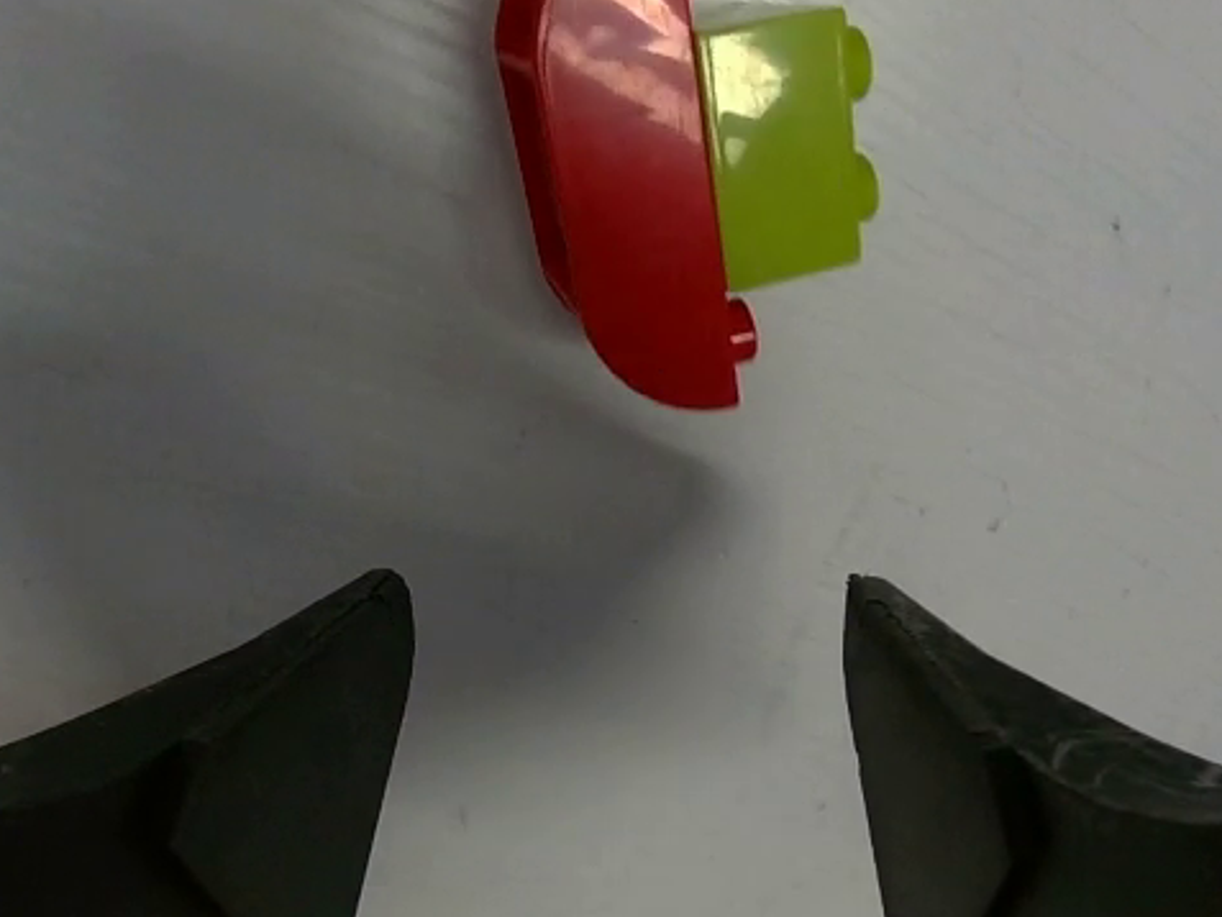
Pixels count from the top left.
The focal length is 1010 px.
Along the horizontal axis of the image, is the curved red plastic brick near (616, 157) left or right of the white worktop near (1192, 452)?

left

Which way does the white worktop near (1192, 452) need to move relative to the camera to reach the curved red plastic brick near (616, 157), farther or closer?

closer

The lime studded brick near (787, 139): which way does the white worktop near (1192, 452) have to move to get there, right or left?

left

